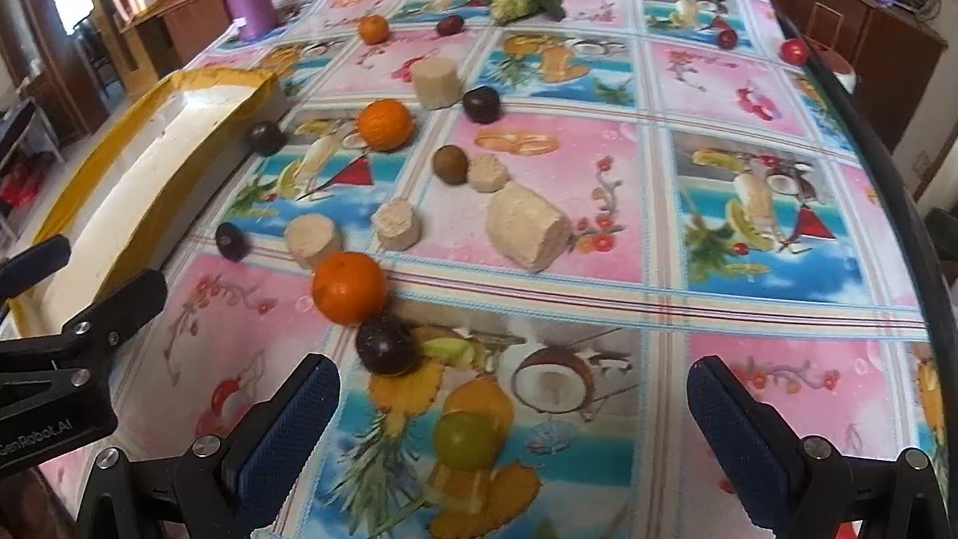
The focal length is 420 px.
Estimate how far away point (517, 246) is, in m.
0.187
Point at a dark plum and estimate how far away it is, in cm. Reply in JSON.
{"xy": [386, 346], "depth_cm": 15.7}
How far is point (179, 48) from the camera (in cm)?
121.1
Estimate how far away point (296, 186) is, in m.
0.246
